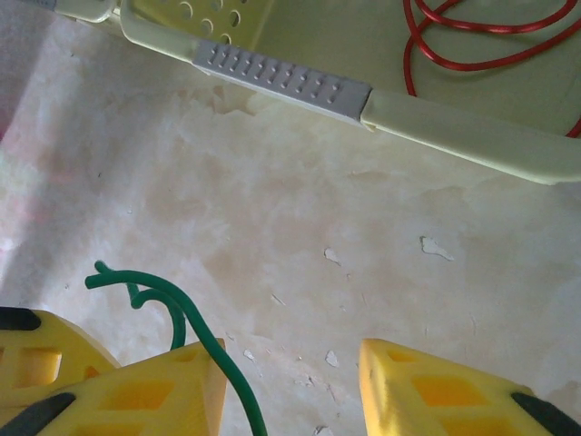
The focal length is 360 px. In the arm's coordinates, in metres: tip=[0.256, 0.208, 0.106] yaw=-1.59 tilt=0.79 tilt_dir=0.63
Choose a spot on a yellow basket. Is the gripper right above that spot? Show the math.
Yellow basket: pixel (527, 147)
Spot straight below the gripper: (395, 318)
Error right in the image ≈ 0.057 m
Error up in the image ≈ 0.050 m
Image right, in the arm's axes = (cos(yaw), sin(yaw)) = (cos(-1.59), sin(-1.59)) = (-0.019, -1.000)
Image up, in the arm's axes = (-sin(yaw), cos(yaw)) = (1.000, -0.019)
Move = error right × image right + error up × image up = 0.057 × (-0.019, -1.000) + 0.050 × (1.000, -0.019) = (0.049, -0.058) m
New position = tip + move = (0.256, 0.208) + (0.049, -0.058) = (0.305, 0.150) m
Length of the move = √(0.049² + (-0.058)²) = 0.076 m
Lined up (within 0.02 m)? 0.076 ≥ 0.02, so no
